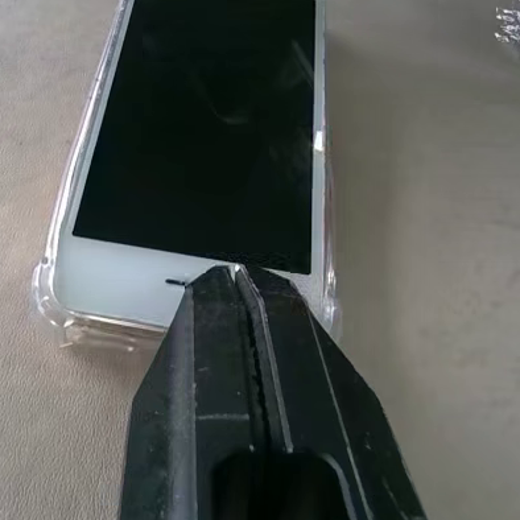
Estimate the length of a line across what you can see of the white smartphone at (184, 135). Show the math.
Real size ~ 5.9 cm
Edges: (84, 126), (323, 149)
Size in the image = sqrt((323 - 84)**2 + (149 - 126)**2) = 240 px
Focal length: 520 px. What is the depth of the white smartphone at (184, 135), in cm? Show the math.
Distance from the camera = focal length * real size / size in the image = 520 * 5.9 / 240 = 12.8 cm
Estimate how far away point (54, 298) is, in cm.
10.4
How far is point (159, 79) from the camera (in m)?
0.13
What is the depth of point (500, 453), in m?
0.11
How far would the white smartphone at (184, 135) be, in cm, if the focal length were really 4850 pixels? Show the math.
Distance from the camera = focal length * real size / size in the image = 4850 * 5.9 / 240 = 119.2 cm
